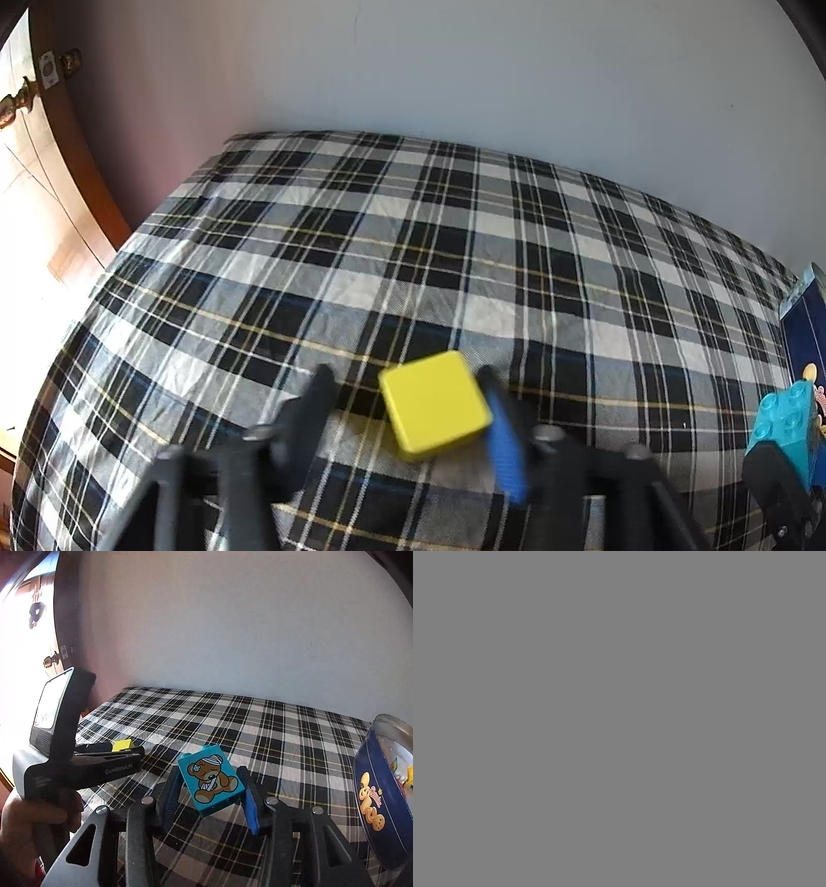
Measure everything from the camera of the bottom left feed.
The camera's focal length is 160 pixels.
[request] What is the Euclidean distance between the surface at <284, 624> and the turquoise toy brick seen at <210, 787>?
[reply] 302 mm
[request] distance from camera to the turquoise toy brick seen at <210, 787>?
[reply] 89 mm
[request] So how far away from us is the surface at <91, 641> in this picture?
[reply] 425 mm
[request] What's the length of the vector from the surface at <224, 751> to the surface at <223, 636>?
[reply] 232 mm
[request] If you measured from the camera, would the surface at <284, 624> or the surface at <152, 829> be closer?
[reply] The surface at <152, 829>
[request] How much is the distance from the surface at <265, 640> to the surface at <152, 829>?
[reply] 325 mm
